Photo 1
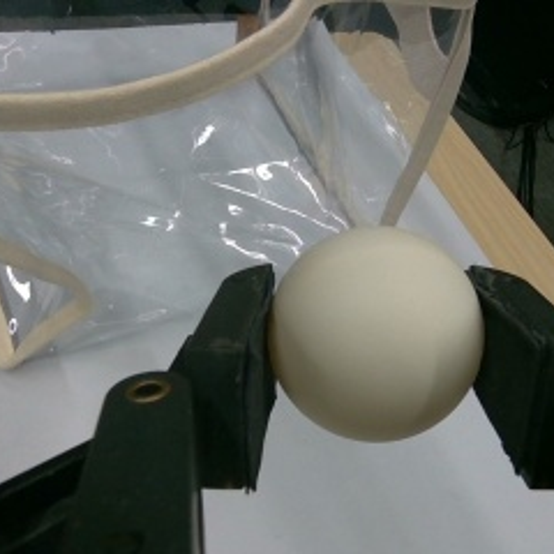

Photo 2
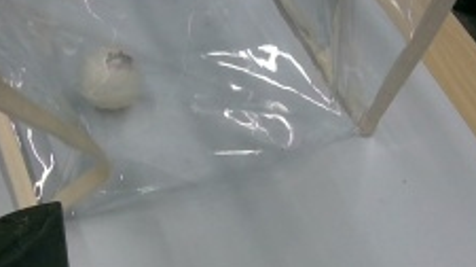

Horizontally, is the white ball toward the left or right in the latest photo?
left
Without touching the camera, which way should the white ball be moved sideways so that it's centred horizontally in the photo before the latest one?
left
